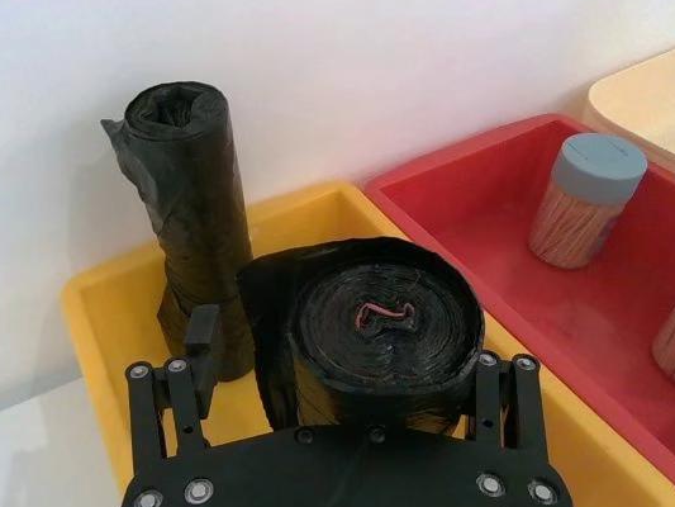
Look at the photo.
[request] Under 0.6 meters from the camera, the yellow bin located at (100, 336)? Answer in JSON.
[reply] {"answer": true}
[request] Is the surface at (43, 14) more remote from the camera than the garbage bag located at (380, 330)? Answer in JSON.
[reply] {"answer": true}
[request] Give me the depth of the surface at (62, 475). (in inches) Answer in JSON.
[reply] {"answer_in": 9.8}
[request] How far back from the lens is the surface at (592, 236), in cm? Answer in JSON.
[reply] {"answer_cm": 34.3}
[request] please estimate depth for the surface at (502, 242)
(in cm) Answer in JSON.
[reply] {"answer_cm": 38.5}
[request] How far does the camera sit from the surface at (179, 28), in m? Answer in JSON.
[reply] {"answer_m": 0.220}
